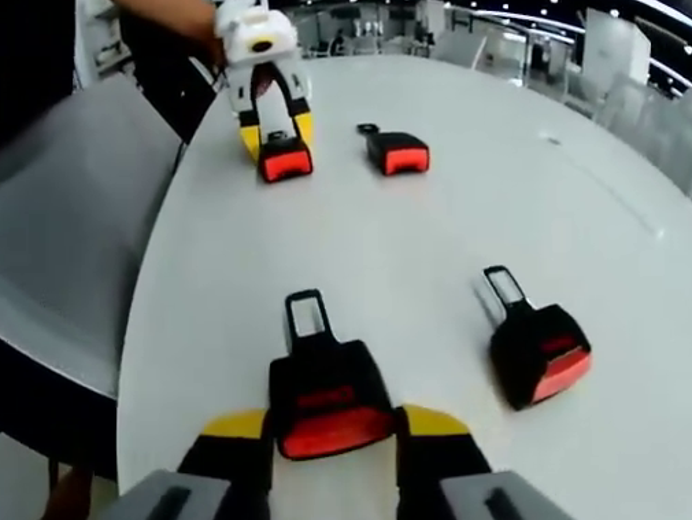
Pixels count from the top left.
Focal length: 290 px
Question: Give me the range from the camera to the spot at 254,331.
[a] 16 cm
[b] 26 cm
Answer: [a] 16 cm

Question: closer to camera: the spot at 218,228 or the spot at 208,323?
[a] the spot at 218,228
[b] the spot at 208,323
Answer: [b] the spot at 208,323

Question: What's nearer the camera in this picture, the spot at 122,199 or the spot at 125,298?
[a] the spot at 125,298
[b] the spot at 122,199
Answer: [a] the spot at 125,298

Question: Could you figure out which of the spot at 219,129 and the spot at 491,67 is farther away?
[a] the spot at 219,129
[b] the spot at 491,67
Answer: [b] the spot at 491,67

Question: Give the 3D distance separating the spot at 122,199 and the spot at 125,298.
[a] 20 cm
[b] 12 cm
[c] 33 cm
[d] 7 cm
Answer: [b] 12 cm

